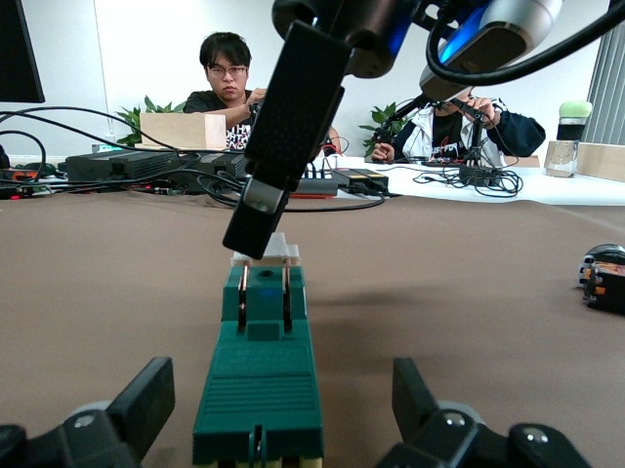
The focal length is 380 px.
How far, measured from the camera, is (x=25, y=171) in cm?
69.9

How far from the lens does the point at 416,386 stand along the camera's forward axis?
125 millimetres

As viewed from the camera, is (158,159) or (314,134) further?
(158,159)

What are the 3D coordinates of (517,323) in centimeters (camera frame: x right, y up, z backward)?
(13.7, -5.8, -25.5)

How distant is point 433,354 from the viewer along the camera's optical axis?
0.718ft

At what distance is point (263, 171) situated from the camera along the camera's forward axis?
171mm

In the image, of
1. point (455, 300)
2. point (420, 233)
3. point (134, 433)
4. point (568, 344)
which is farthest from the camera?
point (420, 233)

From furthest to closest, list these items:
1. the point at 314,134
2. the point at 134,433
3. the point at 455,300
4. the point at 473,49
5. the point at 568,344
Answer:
the point at 455,300 > the point at 568,344 > the point at 473,49 > the point at 314,134 > the point at 134,433

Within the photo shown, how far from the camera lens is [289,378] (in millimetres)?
147

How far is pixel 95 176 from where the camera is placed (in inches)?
26.36

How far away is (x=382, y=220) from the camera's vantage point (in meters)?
0.509

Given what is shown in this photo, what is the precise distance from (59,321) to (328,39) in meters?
0.235

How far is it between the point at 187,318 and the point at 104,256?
15.7 centimetres

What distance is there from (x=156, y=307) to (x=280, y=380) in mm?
152

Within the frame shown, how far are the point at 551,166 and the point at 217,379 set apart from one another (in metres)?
1.276

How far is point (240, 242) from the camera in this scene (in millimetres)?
184

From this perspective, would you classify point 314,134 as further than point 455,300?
No

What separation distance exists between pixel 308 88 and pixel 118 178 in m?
0.614

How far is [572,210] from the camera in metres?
0.618

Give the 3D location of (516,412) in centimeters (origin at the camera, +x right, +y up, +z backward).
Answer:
(9.4, -8.1, -17.5)

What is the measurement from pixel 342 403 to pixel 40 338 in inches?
7.17

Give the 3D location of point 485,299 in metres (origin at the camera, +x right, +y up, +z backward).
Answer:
(0.131, -0.047, -0.289)

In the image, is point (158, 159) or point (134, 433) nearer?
point (134, 433)
